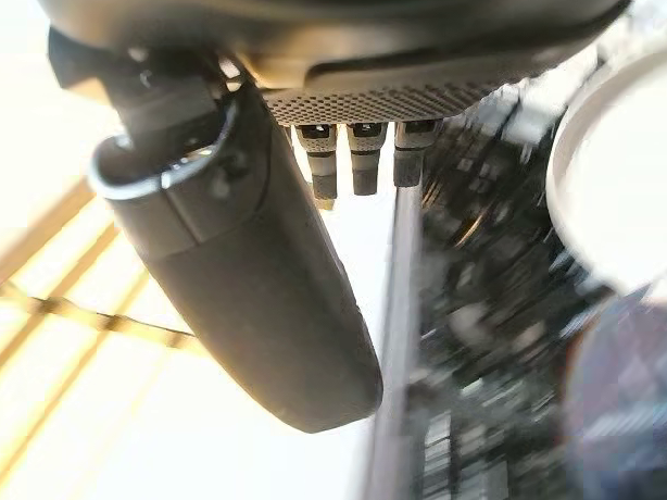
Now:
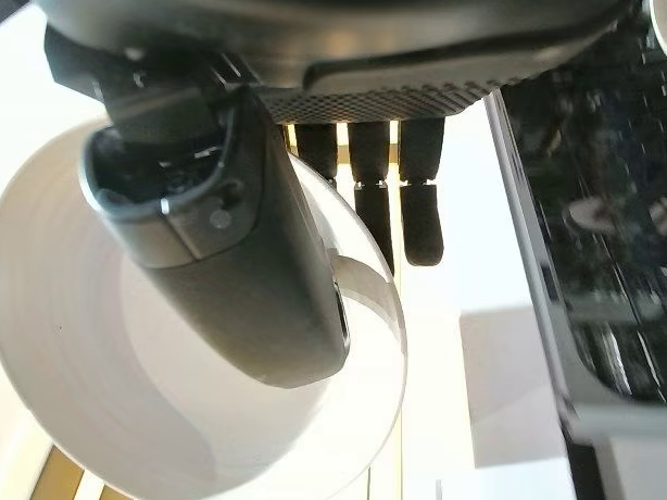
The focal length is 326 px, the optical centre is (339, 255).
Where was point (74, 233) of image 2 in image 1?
out of view
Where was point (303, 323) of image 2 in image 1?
on the gripper
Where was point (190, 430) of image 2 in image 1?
out of view
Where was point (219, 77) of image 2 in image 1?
on the gripper
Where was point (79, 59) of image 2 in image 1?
on the gripper
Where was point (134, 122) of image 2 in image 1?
on the gripper
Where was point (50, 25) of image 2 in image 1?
on the gripper
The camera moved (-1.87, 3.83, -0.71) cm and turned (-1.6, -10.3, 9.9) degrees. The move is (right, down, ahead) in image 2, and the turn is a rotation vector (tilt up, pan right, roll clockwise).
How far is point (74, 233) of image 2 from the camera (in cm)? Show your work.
Match in image 1: out of view, so can't triangulate
Estimated depth ≈ 13.1 cm
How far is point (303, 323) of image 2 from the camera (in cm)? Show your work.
Match in image 1: it moves with the camera, so can't triangulate
Estimated depth ≈ 7.7 cm
